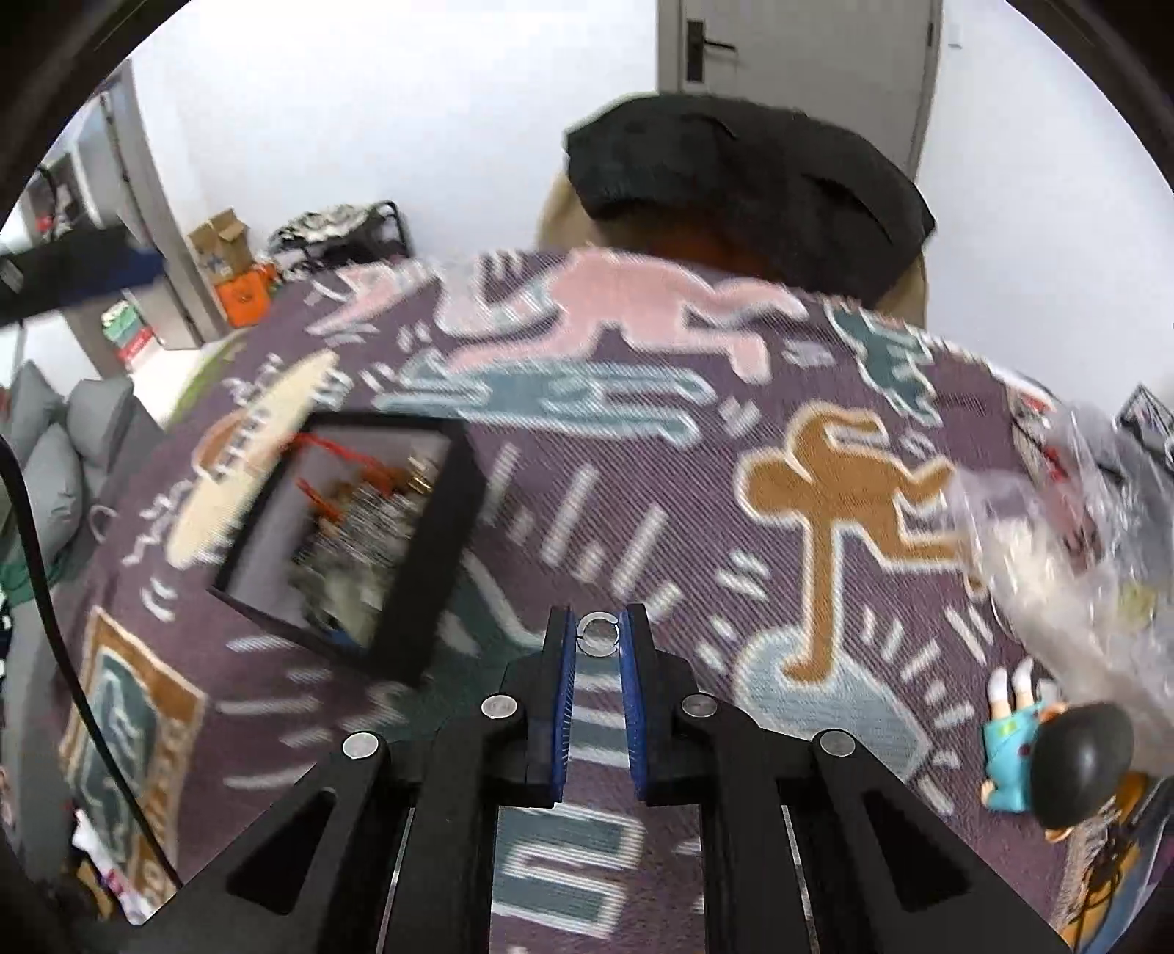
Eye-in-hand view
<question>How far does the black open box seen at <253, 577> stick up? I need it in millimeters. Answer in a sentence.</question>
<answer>The black open box seen at <253, 577> stands 59 millimetres high.</answer>
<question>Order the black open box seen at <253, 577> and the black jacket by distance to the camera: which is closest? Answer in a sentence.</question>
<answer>For the black open box seen at <253, 577> versus the black jacket, closer to the camera is the black open box.</answer>
